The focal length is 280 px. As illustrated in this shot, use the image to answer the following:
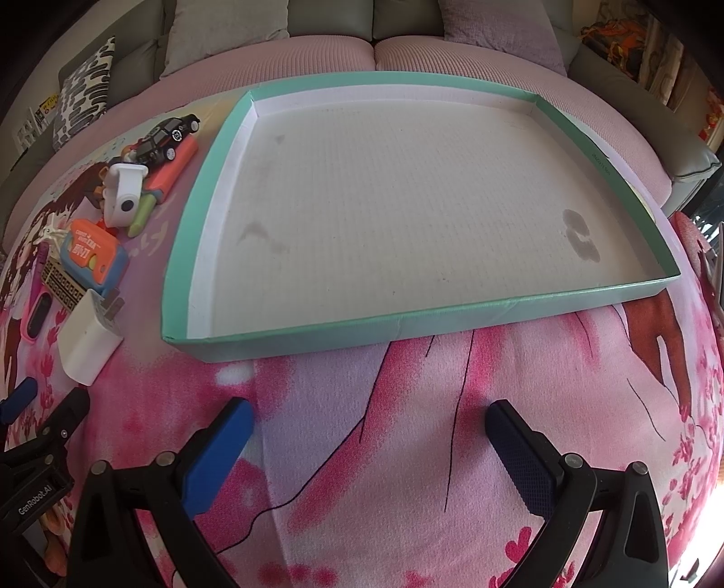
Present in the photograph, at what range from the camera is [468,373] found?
0.11m

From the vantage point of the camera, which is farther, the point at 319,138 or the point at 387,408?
the point at 319,138

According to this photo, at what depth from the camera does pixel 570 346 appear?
110mm

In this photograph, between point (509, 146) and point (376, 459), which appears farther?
point (509, 146)

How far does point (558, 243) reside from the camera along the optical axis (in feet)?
0.43

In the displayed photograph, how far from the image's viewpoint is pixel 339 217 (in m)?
0.14

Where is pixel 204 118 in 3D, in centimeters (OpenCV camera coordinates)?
(-17.4, -21.6, 20.2)

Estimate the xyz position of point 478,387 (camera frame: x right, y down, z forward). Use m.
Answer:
(0.045, 0.028, 0.105)

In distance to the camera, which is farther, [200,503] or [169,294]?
[169,294]

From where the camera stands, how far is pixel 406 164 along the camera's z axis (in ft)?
0.50

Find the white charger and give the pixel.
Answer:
(91,339)

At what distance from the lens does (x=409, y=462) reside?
0.09 metres

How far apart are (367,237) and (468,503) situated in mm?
125

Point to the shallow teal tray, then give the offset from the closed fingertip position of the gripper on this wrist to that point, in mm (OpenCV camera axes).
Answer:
(299, 333), offset (-23, -32, -43)

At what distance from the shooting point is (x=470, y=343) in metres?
0.11

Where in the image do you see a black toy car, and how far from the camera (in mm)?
[168, 136], 138 mm

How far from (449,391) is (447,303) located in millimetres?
37

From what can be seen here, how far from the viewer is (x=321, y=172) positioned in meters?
0.15

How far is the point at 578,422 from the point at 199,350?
0.540ft

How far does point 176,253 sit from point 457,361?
12.8 cm
